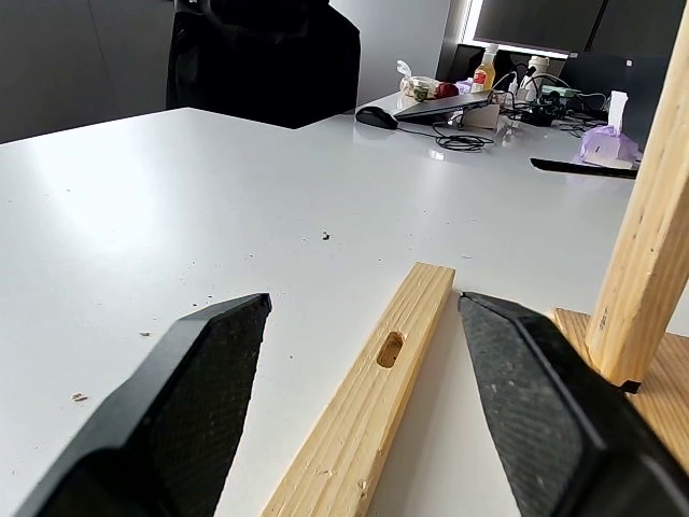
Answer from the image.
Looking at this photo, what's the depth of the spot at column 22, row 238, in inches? 10.5 inches
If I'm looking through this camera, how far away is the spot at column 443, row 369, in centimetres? 20.7 centimetres
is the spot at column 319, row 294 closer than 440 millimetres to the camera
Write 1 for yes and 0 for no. 1
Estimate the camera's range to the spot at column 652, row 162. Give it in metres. 0.152 metres
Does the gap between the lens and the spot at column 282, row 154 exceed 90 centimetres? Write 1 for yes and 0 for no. 0
